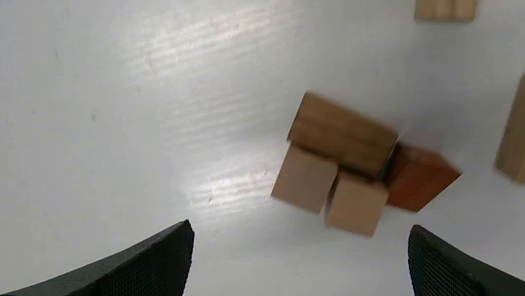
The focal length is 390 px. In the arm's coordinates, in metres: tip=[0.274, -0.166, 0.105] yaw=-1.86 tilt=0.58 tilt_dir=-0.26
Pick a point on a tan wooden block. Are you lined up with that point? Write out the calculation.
Tan wooden block: at (307, 175)
Where the gripper would land: (307, 175)
Error right in the image: about 0.000 m
Error up in the image: about 0.000 m
Image right, in the arm's axes = (cos(yaw), sin(yaw)) = (cos(-1.86), sin(-1.86)) = (-0.285, -0.958)
Image up, in the arm's axes = (-sin(yaw), cos(yaw)) = (0.958, -0.285)
Move = error right * image right + error up * image up = 0.000 * (-0.285, -0.958) + 0.000 * (0.958, -0.285) = (0.000, 0.000) m
Goal = tip + move = (0.274, -0.166) + (0.000, 0.000) = (0.274, -0.166) m
Length of the move = sqrt(0.000^2 + 0.000^2) = 0.000 m
Lined up (within 0.02 m)? 0.000 < 0.02, so yes
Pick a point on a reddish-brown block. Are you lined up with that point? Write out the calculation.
Reddish-brown block: at (419, 175)
Where the gripper would land: (307, 175)
Error right in the image: about 0.061 m
Error up in the image: about 0.003 m
Image right, in the arm's axes = (cos(yaw), sin(yaw)) = (cos(-1.86), sin(-1.86)) = (-0.285, -0.958)
Image up, in the arm's axes = (-sin(yaw), cos(yaw)) = (0.958, -0.285)
Move = error right * image right + error up * image up = 0.061 * (-0.285, -0.958) + 0.003 * (0.958, -0.285) = (-0.015, -0.059) m
Goal = tip + move = (0.274, -0.166) + (-0.015, -0.059) = (0.259, -0.225) m
Length of the move = sqrt((-0.015)^2 + (-0.059)^2) = 0.061 m
Lined up (within 0.02 m)? 0.061 >= 0.02, so no
